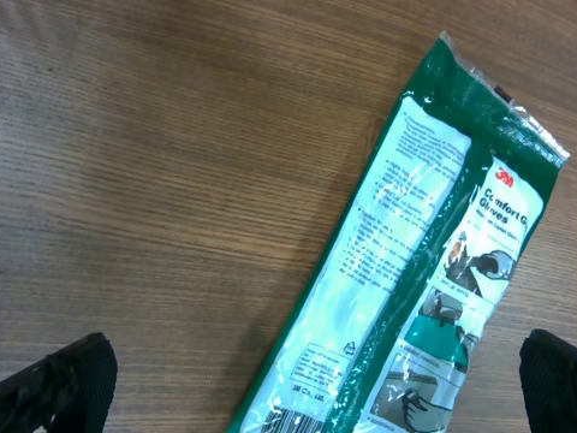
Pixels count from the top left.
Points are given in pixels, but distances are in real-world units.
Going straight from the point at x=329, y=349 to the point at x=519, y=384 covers 0.140 m.
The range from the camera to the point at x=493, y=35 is 0.263 m.
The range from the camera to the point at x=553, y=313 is 0.276 m.
